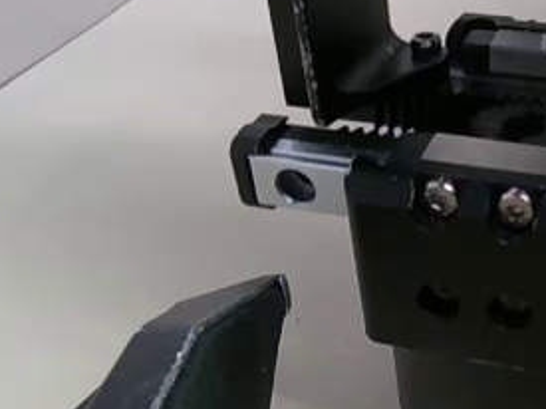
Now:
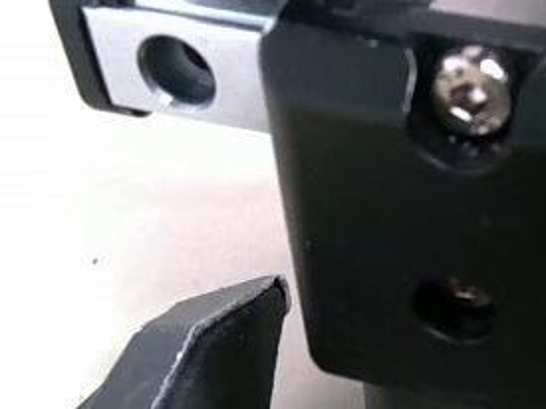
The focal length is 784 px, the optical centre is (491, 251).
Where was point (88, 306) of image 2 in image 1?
hidden
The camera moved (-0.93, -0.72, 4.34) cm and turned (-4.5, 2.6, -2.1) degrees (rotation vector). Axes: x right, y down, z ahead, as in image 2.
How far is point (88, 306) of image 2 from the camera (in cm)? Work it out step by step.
Match in image 1: hidden, so can't triangulate
Estimated depth ≈ 11.2 cm
